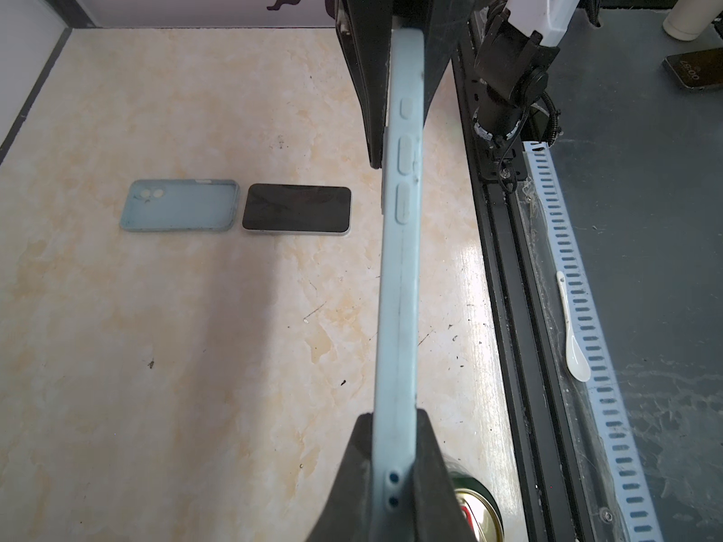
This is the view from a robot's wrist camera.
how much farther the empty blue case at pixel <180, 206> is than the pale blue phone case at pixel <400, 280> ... 0.37 m
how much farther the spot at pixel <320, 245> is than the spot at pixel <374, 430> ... 0.35 m
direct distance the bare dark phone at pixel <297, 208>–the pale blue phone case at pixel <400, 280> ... 0.38 m
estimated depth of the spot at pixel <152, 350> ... 0.39 m
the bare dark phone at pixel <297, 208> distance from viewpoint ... 0.43 m
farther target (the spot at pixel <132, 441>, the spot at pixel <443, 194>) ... The spot at pixel <443, 194>
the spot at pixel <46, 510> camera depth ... 0.34 m
